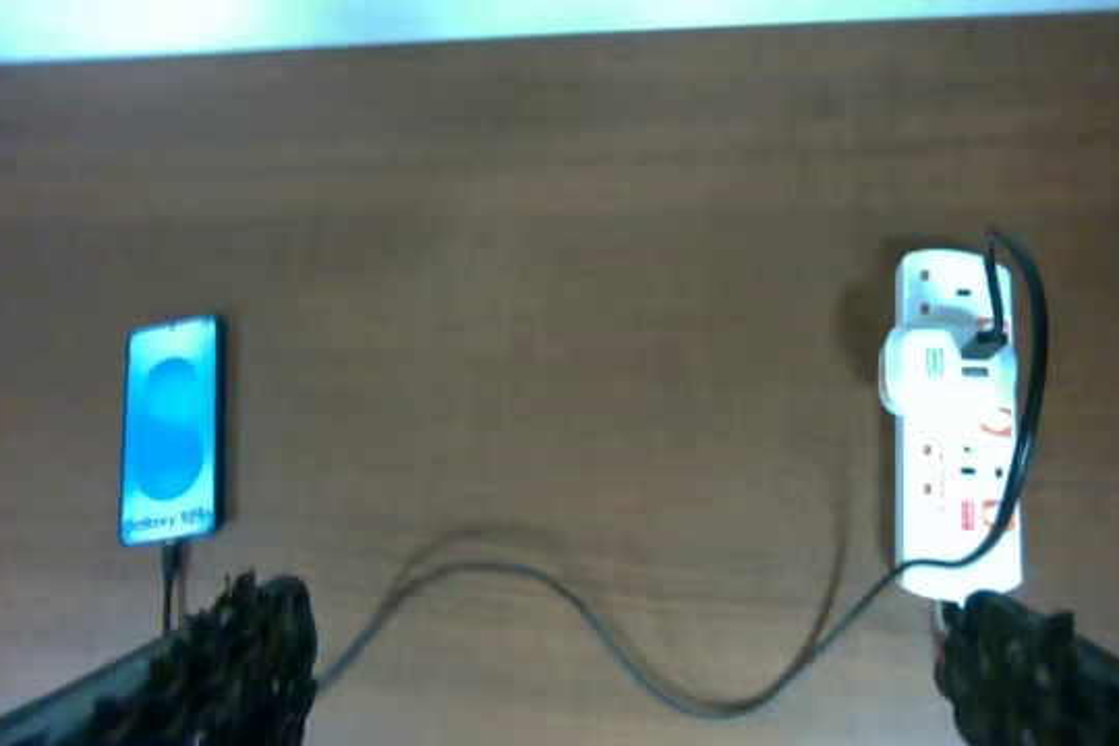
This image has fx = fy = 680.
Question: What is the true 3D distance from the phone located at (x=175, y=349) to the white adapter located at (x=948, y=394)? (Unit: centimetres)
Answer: 52.8 centimetres.

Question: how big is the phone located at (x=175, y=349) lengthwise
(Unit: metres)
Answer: 0.159 metres.

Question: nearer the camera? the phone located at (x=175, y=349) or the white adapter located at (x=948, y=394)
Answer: The white adapter.

